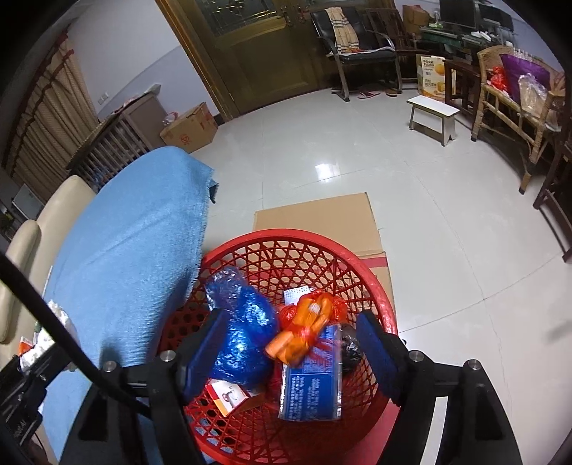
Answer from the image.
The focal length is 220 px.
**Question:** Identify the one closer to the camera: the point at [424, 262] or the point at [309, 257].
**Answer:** The point at [309, 257].

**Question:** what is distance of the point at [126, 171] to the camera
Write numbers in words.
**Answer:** Fifty-one centimetres.

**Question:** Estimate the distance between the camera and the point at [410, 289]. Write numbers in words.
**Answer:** Sixty-eight centimetres.

